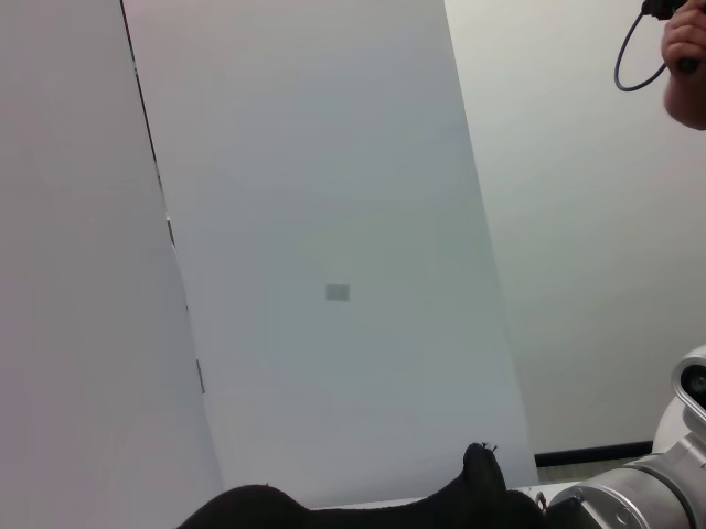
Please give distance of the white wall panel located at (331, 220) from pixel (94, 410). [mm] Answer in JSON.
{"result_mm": 357}
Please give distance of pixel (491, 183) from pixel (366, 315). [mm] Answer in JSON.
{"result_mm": 1054}
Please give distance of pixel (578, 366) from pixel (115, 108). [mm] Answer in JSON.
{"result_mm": 1430}
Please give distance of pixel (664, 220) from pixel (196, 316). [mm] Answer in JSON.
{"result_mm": 1359}
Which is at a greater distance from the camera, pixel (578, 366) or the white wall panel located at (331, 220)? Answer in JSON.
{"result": "pixel (578, 366)"}
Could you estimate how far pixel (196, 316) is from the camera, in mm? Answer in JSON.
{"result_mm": 882}
